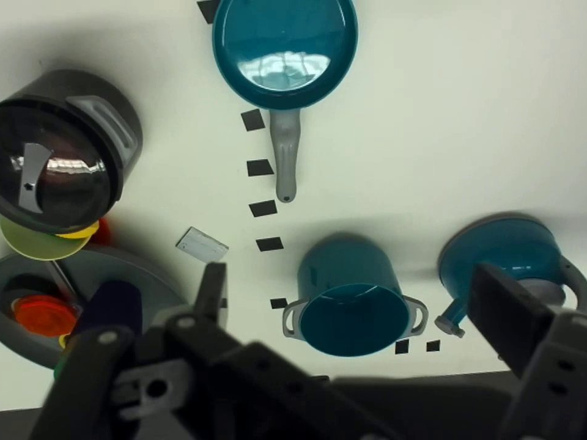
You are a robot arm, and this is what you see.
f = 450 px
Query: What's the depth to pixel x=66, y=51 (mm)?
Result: 364 millimeters.
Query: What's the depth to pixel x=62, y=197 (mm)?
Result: 341 millimeters.
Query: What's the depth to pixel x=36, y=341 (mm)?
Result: 557 millimeters.
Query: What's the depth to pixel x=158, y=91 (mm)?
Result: 392 millimeters.
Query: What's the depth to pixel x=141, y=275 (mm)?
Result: 497 millimeters.
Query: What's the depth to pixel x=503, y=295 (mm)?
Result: 142 millimeters.
